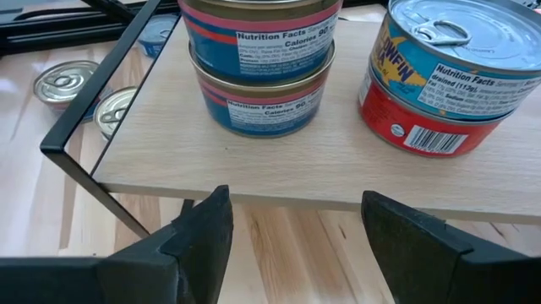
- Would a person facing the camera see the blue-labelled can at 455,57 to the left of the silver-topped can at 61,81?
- yes
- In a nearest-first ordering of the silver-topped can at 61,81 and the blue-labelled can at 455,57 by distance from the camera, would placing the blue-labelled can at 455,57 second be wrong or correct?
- wrong
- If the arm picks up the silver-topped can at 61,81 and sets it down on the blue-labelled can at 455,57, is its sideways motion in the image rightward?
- yes
